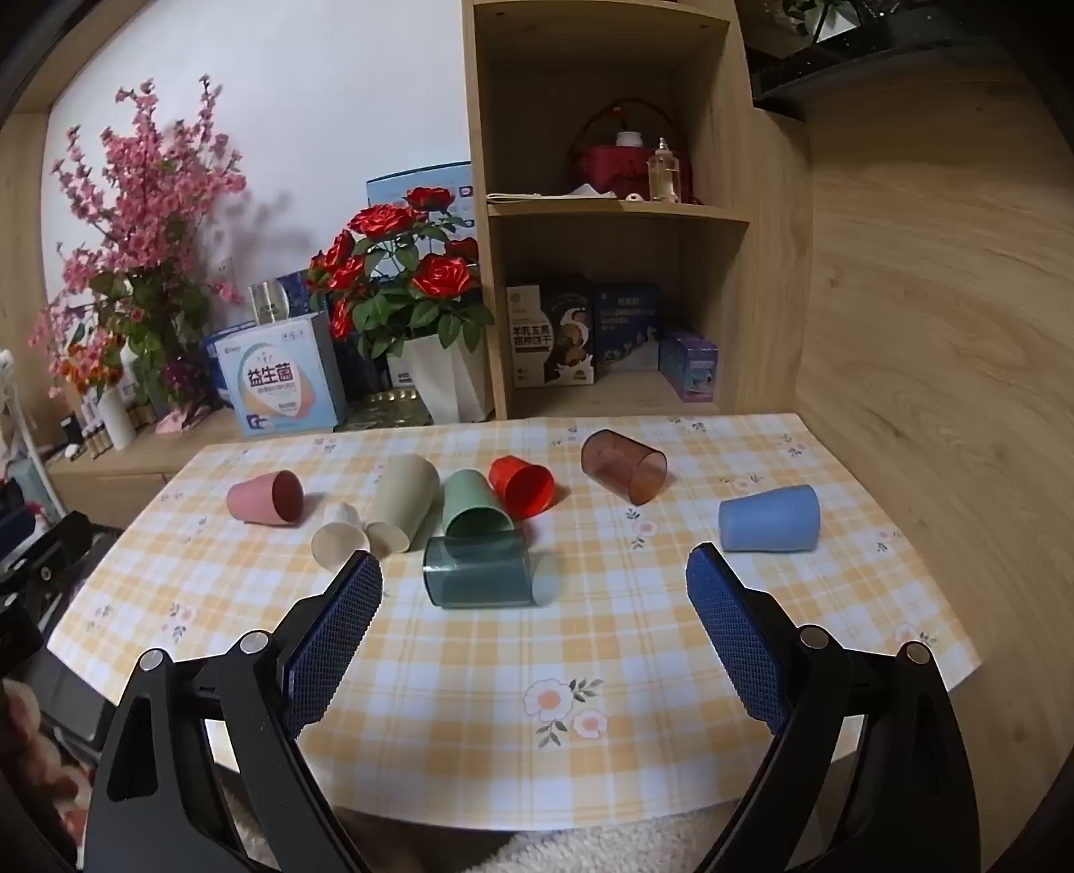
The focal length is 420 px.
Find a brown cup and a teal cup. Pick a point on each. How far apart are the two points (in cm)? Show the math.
Brown cup: pixel (628, 468), depth ≈ 46.3 cm
Teal cup: pixel (475, 510), depth ≈ 42.9 cm
Offset across the image ≈ 17.4 cm
Depth offset = 46.3 - 42.9 = 3.4 cm
Total distance = sqrt(offset across the image^2 + depth offset^2) = sqrt(17.4^2 + 3.4^2) = 17.7 cm
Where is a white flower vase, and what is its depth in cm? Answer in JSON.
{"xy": [449, 377], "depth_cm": 67.3}
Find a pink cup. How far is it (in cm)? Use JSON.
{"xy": [270, 498], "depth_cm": 44.4}
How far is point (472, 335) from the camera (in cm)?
57.7
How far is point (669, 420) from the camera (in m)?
0.677
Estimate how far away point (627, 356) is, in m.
0.920
